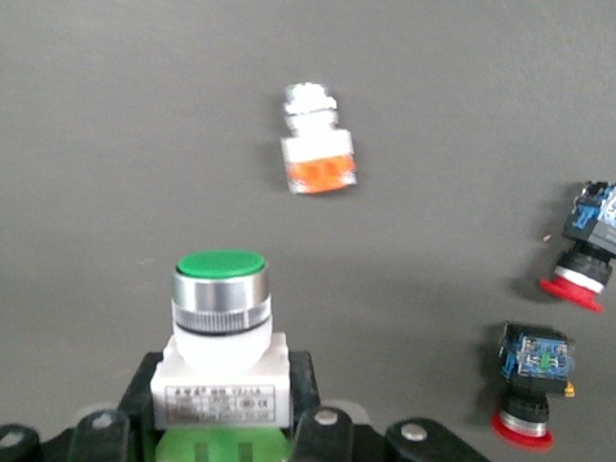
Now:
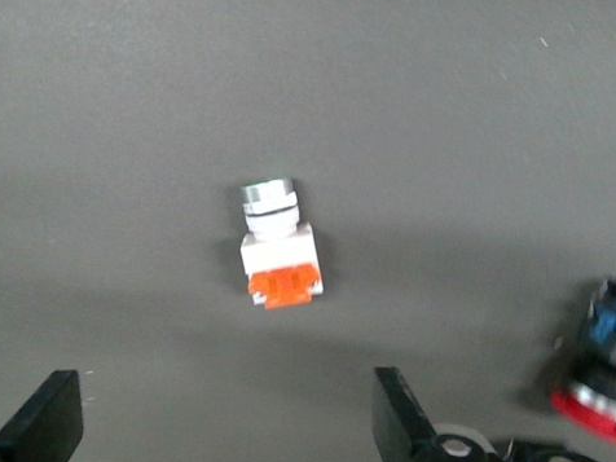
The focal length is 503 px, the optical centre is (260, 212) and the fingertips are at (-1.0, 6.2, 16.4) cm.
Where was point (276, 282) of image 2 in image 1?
[315, 169]
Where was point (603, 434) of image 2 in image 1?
[582, 306]
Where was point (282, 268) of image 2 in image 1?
[321, 159]
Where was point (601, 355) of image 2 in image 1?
[582, 238]
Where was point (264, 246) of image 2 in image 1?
[307, 139]
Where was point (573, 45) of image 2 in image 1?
out of view
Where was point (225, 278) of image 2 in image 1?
[270, 177]
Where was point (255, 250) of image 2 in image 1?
[299, 142]
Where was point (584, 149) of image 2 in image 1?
[569, 71]
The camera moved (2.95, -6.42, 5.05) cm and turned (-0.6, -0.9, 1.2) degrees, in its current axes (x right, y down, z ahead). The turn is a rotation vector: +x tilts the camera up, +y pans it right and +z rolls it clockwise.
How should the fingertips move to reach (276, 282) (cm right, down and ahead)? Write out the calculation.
Same point in image 1: (315, 169)
Lens distortion: small
With the camera's turn undone = (315, 169) rotated by (0.6, 0.9, -1.2) degrees = (322, 162)
Disparity in y = 162 - 282 = -120 px
Pixels from centre = 162 - 212 = -50 px
Depth = (focal length × move down - pixels from centre × move ahead) / disparity = (503 × (-6.42) - (-50) × 5.05) / (-120) = (-3229.26 - (-252.5)) / (-120) = -2976.76 / (-120) = 24.8 cm
Right of the camera = (x - centre x) × depth / focal length = (276 - 260) × 24.8 / 503 = 0.8 cm
Down from the camera = (y - centre y) × depth / focal length = (282 - 212) × 24.8 / 503 = 3.5 cm
From the fingertips = (right, down, depth) - fingertips = (0.8, 3.5, 24.8) - (-1.0, 6.2, 16.4) = (1.8, -2.7, 8.4) cm
If I closed now, would that point be between the fingertips? no
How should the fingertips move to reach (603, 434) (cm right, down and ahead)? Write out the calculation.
Same point in image 1: (582, 306)
Lens distortion: small
With the camera's turn undone = (582, 306) rotated by (0.6, 0.9, -1.2) degrees = (595, 295)
Disparity in y = 295 - 434 = -139 px
Pixels from centre = 295 - 212 = 83 px
Depth = (focal length × move down - pixels from centre × move ahead) / disparity = (503 × (-6.42) - 83 × 5.05) / (-139) = (-3229.26 - 419.15) / (-139) = -3648.41 / (-139) = 26.2 cm
Right of the camera ≈ 18.1 cm
Down from the camera ≈ 11.7 cm
From the fingertips = (right, down, depth) - fingertips = (18.1, 11.7, 26.2) - (-1.0, 6.2, 16.4) = (19.1, 5.5, 9.8) cm
If I closed now, would that point be between the fingertips? no
